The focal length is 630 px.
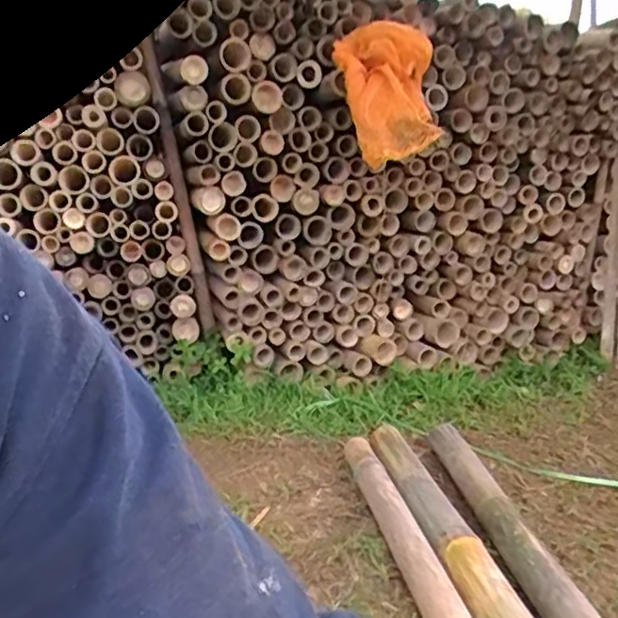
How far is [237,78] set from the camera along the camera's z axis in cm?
176.0

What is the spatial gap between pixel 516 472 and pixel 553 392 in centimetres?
67.9

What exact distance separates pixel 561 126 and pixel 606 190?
386 mm

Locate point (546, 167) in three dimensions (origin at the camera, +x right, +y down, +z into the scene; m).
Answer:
(0.820, -0.489, 2.187)

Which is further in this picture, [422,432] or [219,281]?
[219,281]

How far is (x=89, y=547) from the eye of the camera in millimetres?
224

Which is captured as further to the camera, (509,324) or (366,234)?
(509,324)

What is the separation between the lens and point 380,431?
1.488 m

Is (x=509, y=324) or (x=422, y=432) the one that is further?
(x=509, y=324)

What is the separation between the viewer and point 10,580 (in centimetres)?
22.2

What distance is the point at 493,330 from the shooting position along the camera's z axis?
217.7 centimetres

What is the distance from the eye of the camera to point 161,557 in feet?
0.799

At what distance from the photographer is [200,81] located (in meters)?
1.707

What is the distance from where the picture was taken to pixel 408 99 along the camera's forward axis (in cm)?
169.2

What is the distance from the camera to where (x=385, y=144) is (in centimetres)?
173.2

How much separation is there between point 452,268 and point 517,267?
233mm

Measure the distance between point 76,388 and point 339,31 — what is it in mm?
1734

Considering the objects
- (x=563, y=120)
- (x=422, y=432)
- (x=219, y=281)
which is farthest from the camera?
(x=563, y=120)

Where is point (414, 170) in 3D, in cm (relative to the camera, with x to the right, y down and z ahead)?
(33.6, -43.8, 201.3)

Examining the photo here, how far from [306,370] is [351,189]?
581 mm

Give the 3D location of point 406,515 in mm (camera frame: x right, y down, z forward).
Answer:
(172, 365, 1120)

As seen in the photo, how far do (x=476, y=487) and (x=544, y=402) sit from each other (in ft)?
2.802

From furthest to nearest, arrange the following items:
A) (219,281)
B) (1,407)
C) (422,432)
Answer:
(219,281)
(422,432)
(1,407)
